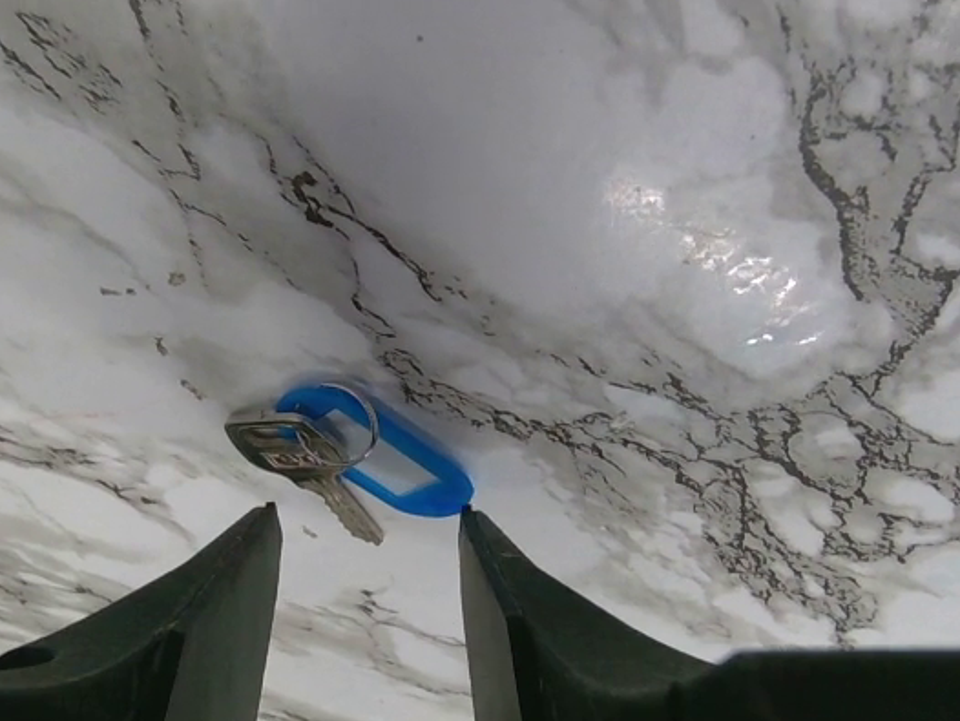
- the silver key located at x=287, y=444 lateral side: left
- the silver key located at x=287, y=444 observed depth: 14.9 centimeters
